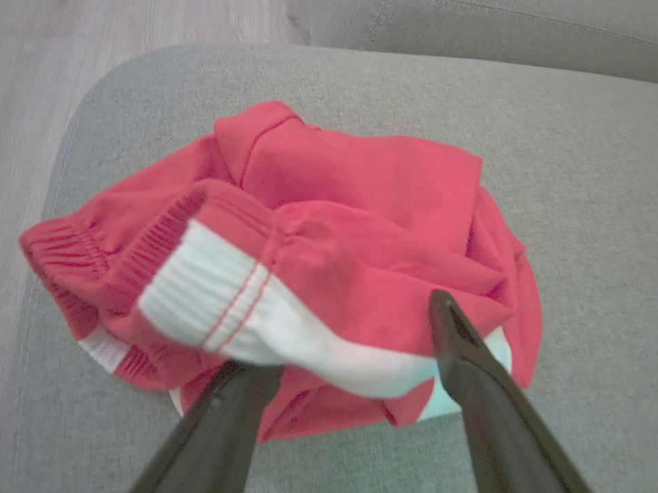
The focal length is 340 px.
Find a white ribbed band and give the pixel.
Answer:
[202,290]

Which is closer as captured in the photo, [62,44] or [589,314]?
[589,314]

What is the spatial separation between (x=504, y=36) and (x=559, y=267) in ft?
1.190

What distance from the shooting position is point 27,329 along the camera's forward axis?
0.690 feet

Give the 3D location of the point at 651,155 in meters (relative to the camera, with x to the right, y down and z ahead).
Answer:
(0.326, -0.092, 0.312)

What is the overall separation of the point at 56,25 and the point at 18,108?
0.233 meters

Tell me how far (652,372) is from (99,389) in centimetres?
36.6

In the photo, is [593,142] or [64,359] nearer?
[64,359]

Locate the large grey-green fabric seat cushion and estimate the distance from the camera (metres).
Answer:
(640, 273), 0.268 metres

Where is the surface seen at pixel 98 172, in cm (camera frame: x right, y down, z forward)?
(-16.1, -5.2, 25.1)

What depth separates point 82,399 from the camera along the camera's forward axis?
0.191 meters

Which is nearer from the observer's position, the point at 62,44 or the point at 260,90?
the point at 260,90

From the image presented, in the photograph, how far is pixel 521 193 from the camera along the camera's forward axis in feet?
0.921

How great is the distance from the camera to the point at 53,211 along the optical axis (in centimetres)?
23.9

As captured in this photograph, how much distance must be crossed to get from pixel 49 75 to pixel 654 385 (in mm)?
1035

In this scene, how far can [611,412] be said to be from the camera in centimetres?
21.1

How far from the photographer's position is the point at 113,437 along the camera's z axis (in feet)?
0.598

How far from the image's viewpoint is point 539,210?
0.278m

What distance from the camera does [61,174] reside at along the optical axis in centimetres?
25.4
